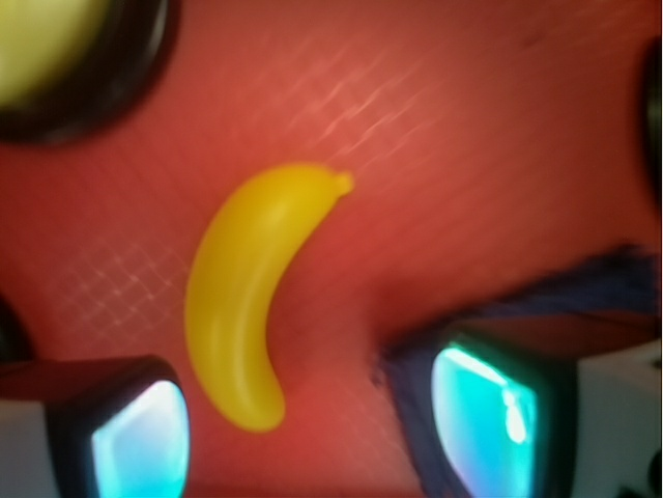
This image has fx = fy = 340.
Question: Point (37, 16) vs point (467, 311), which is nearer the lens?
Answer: Point (37, 16).

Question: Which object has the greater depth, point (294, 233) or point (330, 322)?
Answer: Point (330, 322).

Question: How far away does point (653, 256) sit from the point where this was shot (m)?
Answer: About 0.114 m.

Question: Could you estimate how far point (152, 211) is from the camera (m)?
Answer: About 0.102 m.

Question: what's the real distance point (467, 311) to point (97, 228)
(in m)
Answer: About 0.123 m.

